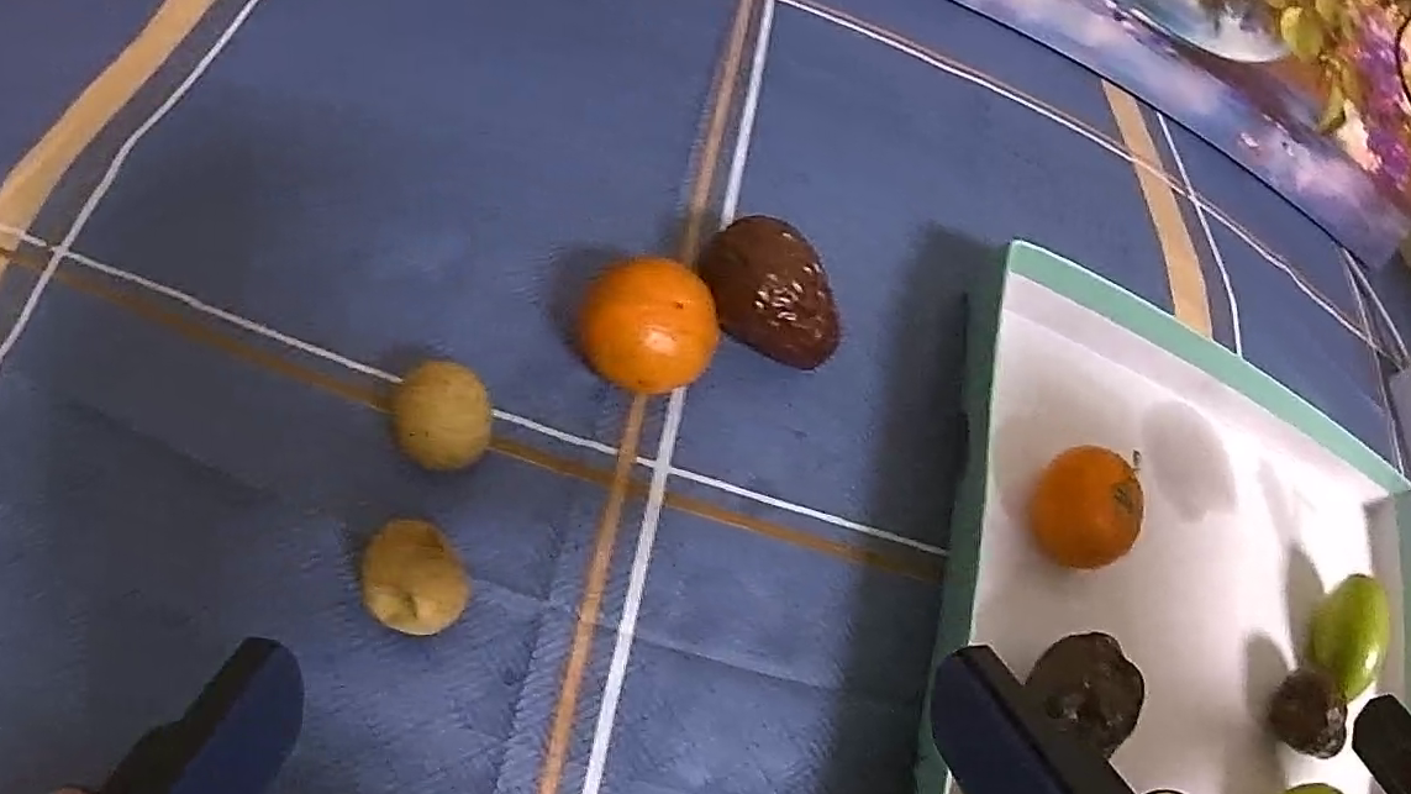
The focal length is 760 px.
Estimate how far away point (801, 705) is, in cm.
17.4
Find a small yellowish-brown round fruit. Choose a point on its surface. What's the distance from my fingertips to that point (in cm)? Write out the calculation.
Where the fingertips would meet: pixel (606, 618), depth: about 13.1 cm
Small yellowish-brown round fruit: pixel (443, 419), depth: about 17.1 cm
Ahead = object depth - fingertip depth = 17.1 - 13.1 = 4.0 cm
Right of the fingertips: about -3.7 cm
Down from the fingertips: about -3.5 cm
Straight-line distance = sqrt(ahead^2 + right^2 + down^2) = sqrt(4.0^2 + (-3.7)^2 + (-3.5)^2) = 6.5 cm
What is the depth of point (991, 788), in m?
0.082
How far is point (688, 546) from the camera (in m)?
0.186
